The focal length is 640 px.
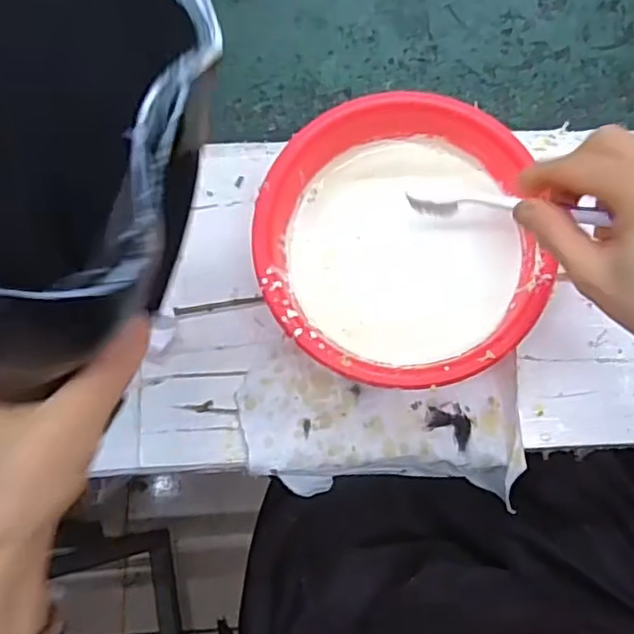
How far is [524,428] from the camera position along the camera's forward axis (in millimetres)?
448

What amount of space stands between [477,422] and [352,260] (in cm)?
14.6

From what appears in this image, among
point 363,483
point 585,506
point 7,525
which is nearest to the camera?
point 7,525

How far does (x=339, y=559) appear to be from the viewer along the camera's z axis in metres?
0.526

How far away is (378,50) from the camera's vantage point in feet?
1.820

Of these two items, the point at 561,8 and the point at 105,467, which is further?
the point at 561,8

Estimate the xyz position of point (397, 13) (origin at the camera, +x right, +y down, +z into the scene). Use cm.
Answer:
(7.3, -26.7, 55.8)

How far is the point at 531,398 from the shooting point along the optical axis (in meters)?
0.451

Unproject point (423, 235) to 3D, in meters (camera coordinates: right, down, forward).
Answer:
(0.078, -0.059, 0.457)

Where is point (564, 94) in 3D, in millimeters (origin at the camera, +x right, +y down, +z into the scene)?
(211, -190, 521)

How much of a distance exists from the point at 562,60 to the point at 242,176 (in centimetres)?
29.2

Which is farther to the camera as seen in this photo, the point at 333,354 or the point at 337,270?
the point at 337,270

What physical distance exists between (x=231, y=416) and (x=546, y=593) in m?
0.264

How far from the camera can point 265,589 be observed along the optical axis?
551mm

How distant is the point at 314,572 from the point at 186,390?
0.183 m

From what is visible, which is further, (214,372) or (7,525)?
(214,372)

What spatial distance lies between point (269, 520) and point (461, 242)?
1.038 feet

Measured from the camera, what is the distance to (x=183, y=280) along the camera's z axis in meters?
0.492

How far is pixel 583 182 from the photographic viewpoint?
1.004 ft

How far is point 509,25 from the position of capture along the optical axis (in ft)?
1.770

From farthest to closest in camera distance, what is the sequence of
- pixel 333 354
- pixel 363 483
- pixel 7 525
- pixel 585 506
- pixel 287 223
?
pixel 363 483 → pixel 585 506 → pixel 287 223 → pixel 333 354 → pixel 7 525

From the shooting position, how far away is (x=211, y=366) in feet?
1.575

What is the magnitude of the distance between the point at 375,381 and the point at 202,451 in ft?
0.495
